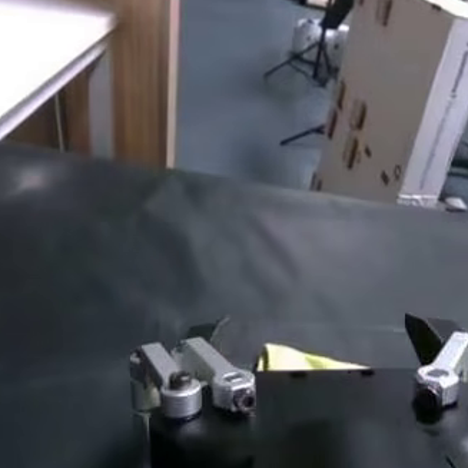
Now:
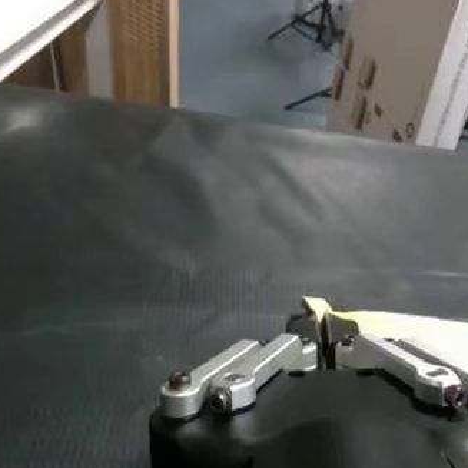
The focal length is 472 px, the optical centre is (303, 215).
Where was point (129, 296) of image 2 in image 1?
[121, 351]
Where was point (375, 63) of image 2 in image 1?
[366, 106]
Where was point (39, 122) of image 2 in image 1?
[46, 182]
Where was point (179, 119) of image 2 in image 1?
[173, 178]
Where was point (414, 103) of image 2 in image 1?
[401, 147]
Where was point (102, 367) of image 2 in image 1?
[95, 415]
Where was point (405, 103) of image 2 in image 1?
[393, 146]
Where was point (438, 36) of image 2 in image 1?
[424, 85]
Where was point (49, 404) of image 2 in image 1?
[48, 449]
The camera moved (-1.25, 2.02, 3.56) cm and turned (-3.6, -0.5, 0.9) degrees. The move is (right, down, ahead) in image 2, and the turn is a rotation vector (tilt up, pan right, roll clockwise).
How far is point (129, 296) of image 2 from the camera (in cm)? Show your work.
Match in image 1: (121, 351)
Lens distortion: small
Corrected for the turn = (121, 351) rotated by (3.6, 0.5, -0.9) degrees = (130, 322)
Shift in y = 322 - 296 = 26 px
Pixels from centre = 322 - 215 = 107 px
Depth = (focal length × move down - pixels from centre × move ahead) / shift = (472 × 2.02 - 107 × 3.56) / 26 = (953.44 - 380.92) / 26 = 572.52 / 26 = 22.0 cm
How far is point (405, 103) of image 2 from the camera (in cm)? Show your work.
Match in image 1: (393, 146)
Lens distortion: small
Corrected for the turn = (393, 146) rotated by (3.6, 0.5, -0.9) degrees = (397, 114)
Shift in y = 114 - 103 = 11 px
Pixels from centre = 114 - 215 = -101 px
Depth = (focal length × move down - pixels from centre × move ahead) / shift = (472 × 2.02 - (-101) × 3.56) / 11 = (953.44 - (-359.56)) / 11 = 1313 / 11 = 119.4 cm
